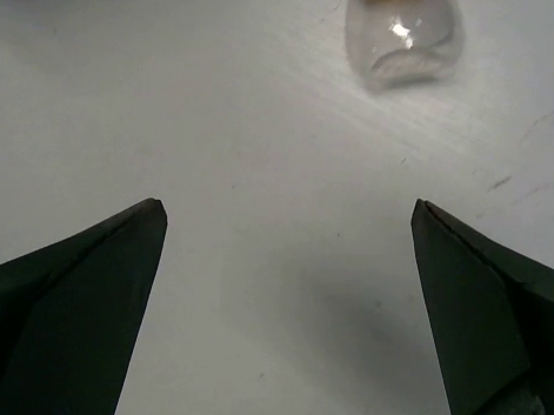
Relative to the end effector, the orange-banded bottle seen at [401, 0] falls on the right.
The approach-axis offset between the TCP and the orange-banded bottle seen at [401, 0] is 184 millimeters.
